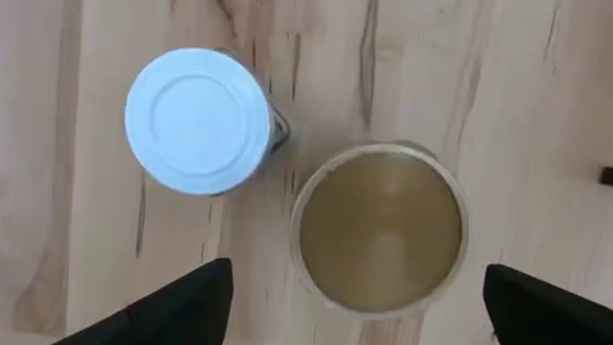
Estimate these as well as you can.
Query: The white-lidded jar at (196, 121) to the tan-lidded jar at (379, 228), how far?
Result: About 66 millimetres apart.
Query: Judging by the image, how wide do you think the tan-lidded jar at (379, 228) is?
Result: 57 millimetres, roughly.
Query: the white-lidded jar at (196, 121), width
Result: About 44 millimetres.
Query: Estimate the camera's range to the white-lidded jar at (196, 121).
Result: Around 120 millimetres.
